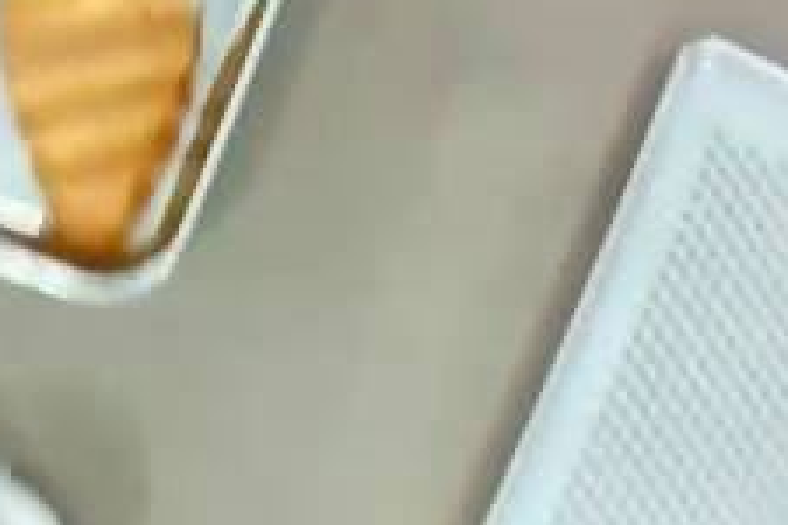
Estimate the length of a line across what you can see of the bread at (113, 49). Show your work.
Real span ≈ 6.5 cm
Edge pixels: (1, 49), (197, 49)
Span in the image = 197 - 1 = 196 px
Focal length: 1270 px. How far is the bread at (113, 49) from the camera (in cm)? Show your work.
Depth = focal length * real span / span in the image = 1270 * 6.5 / 196 = 42.1 cm
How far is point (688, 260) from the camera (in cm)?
44.4
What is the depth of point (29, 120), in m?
0.415
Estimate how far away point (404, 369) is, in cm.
45.5
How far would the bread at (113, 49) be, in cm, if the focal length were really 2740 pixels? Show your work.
Depth = focal length * real span / span in the image = 2740 * 6.5 / 196 = 90.9 cm
